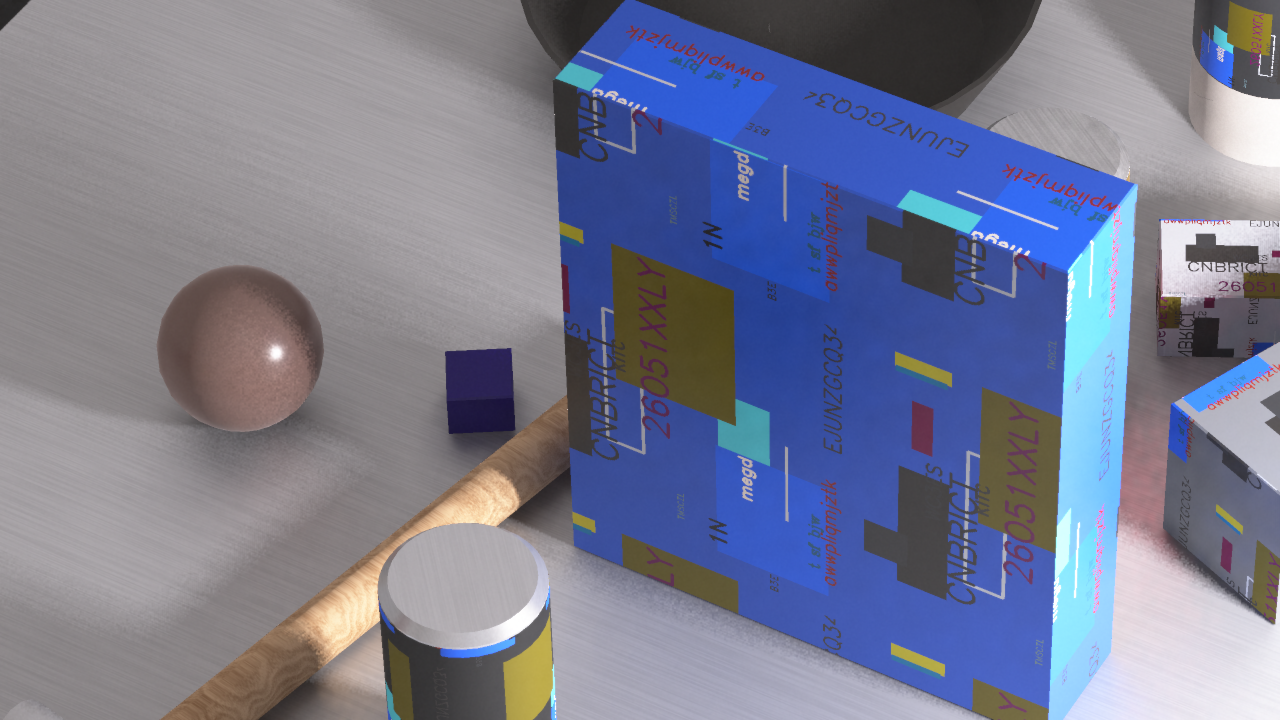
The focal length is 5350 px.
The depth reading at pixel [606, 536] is 2.21 m.
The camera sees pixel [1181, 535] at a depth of 2.22 m.
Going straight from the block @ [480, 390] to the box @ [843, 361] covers 0.25 m.
